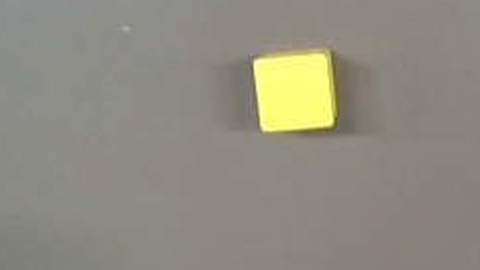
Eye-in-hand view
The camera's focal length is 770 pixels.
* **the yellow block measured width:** 53 mm.
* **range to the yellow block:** 515 mm.
